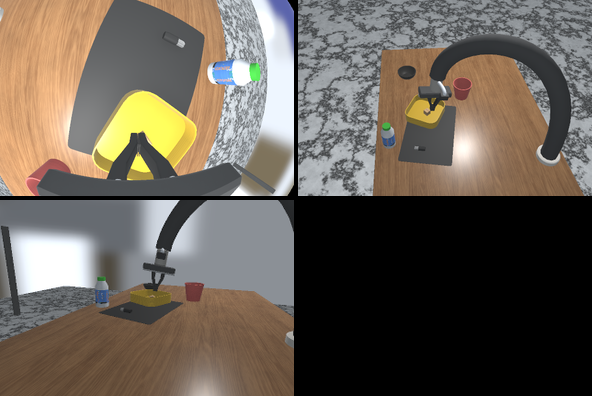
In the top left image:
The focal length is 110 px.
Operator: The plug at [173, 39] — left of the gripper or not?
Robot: No.
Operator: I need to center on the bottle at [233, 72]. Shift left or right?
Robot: Right.
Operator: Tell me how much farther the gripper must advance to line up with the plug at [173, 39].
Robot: Approx. 6.6 centimetres.
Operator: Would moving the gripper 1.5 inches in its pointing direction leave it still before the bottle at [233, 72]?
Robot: No.
